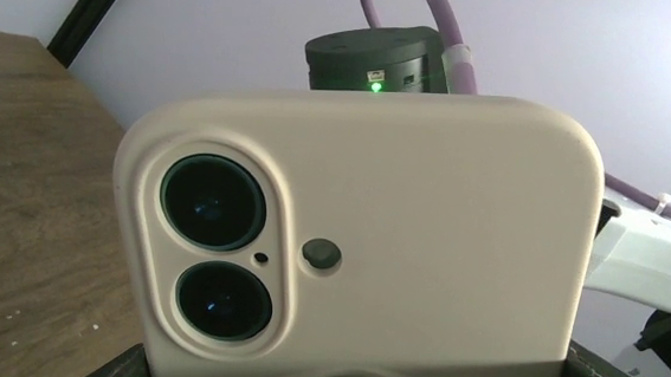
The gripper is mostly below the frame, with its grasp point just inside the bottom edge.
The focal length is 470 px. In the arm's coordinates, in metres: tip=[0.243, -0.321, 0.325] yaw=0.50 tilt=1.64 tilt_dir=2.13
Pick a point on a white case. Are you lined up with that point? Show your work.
White case: at (457, 202)
Where the gripper would land, going straight down: below the picture
Offset right in the picture ≈ -0.018 m
Offset up in the picture ≈ -0.015 m (measured in the arm's xy plane; from this camera angle, the point appears above the landing spot)
Picture right, in the arm's axes = (cos(yaw), sin(yaw)) = (cos(0.50), sin(0.50)) = (0.878, 0.479)
Picture up, in the arm's axes = (-sin(yaw), cos(yaw)) = (-0.479, 0.878)
Move = offset right × picture right + offset up × picture up = -0.018 × (0.878, 0.479) + (-0.015) × (-0.479, 0.878) = (-0.009, -0.022) m
Goal = tip + move = (0.243, -0.321) + (-0.009, -0.022) = (0.234, -0.343) m
Distance to move = √((-0.009)² + (-0.022)²) = 0.024 m
Lined up (within 0.02 m)? 0.024 ≥ 0.02, so no
